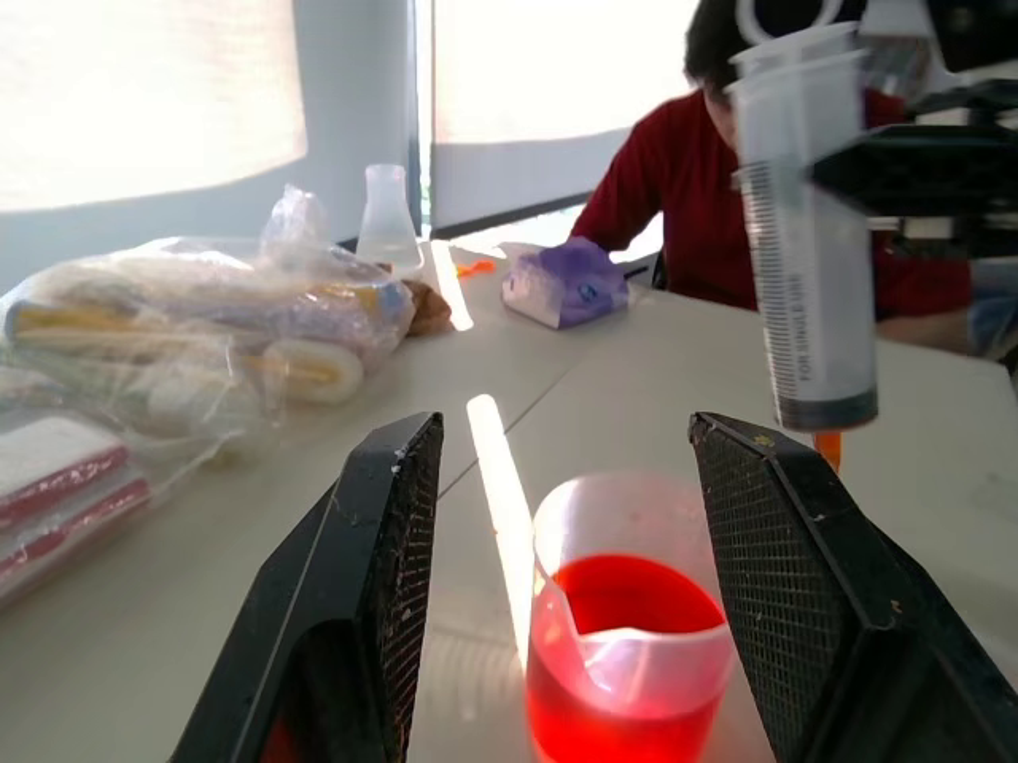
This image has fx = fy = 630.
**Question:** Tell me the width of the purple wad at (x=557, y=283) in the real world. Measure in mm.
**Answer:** 91 mm

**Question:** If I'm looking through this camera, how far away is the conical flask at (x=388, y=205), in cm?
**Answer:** 77.5 cm

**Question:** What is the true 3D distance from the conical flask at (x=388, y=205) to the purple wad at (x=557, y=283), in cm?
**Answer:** 24.5 cm

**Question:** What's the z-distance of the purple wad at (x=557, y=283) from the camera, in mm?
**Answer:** 685 mm

